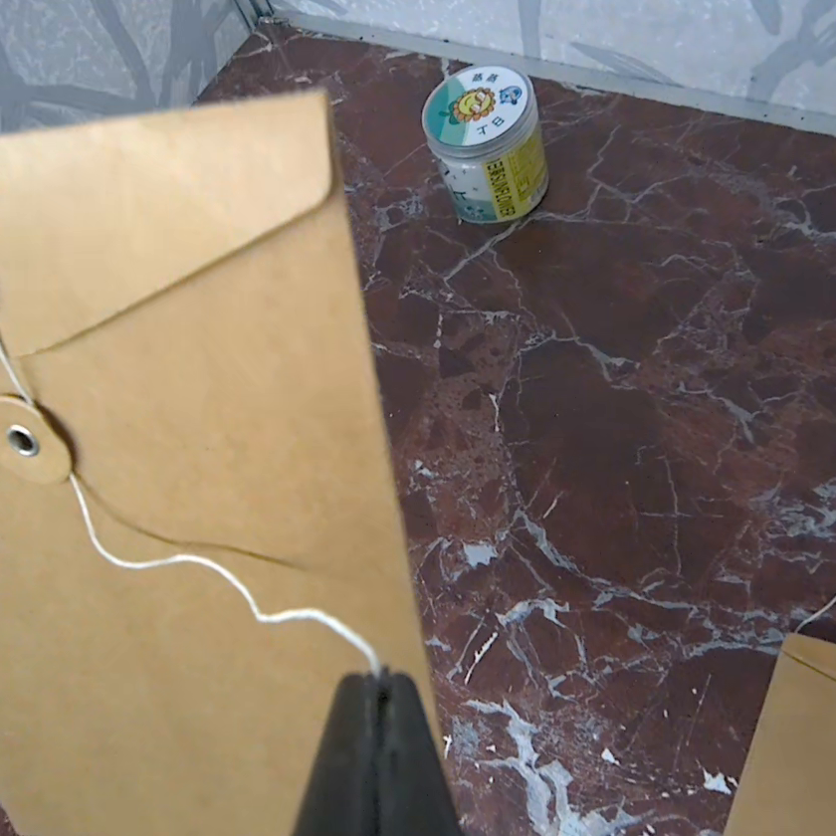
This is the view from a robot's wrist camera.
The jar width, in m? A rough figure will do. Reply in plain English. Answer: 0.08 metres wide.
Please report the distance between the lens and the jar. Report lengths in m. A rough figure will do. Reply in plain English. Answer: It's 0.49 metres away.
